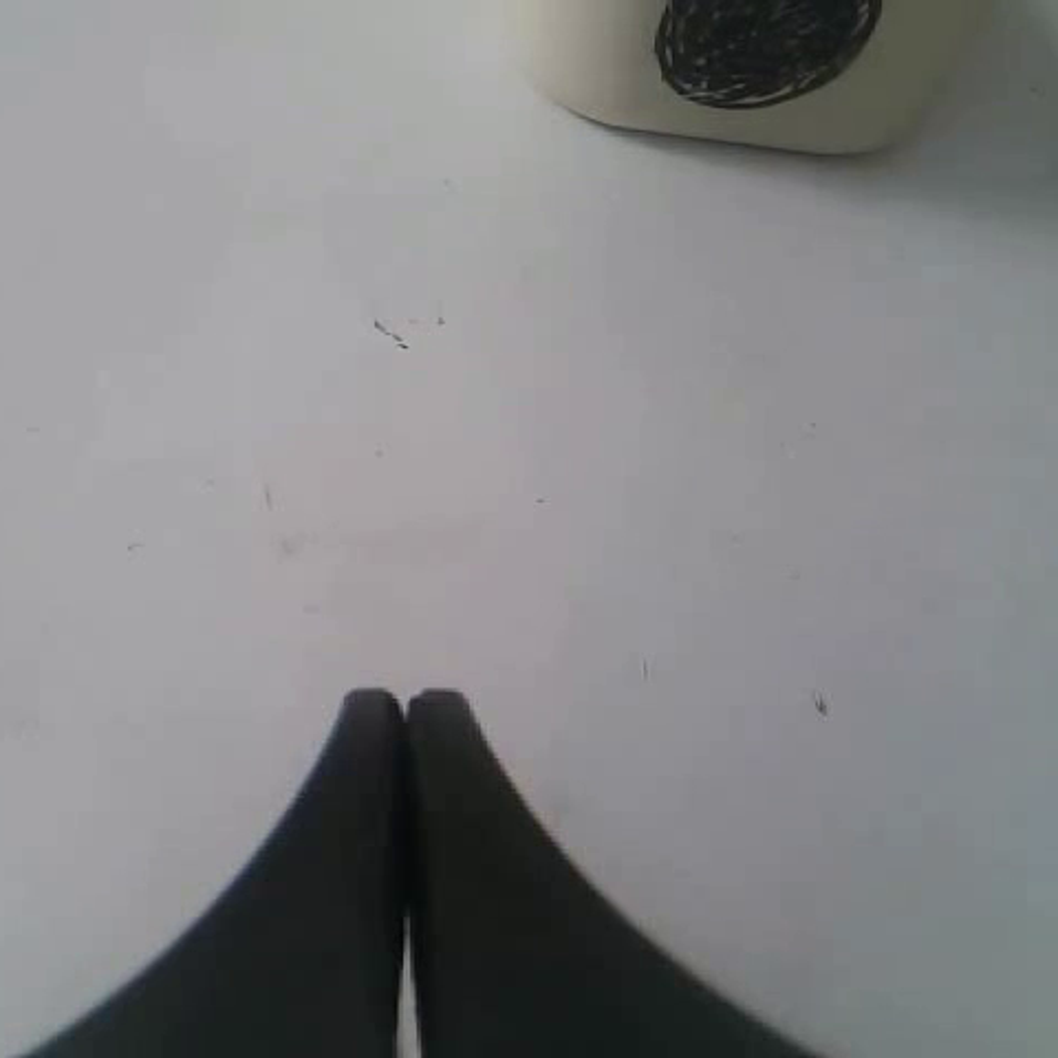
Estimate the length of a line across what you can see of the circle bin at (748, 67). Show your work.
Physical size ≈ 13.8 cm
Edge pixels: (532, 77), (942, 77)
Apparent size = 942 - 532 = 410 px
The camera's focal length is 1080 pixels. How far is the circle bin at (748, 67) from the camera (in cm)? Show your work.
Depth = focal length * physical size / apparent size = 1080 * 13.8 / 410 = 36.4 cm
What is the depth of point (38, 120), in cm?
35.9
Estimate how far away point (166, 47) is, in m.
0.394
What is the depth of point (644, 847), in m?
0.230
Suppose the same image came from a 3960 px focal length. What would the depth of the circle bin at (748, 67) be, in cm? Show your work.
Depth = focal length * physical size / apparent size = 3960 * 13.8 / 410 = 133.3 cm
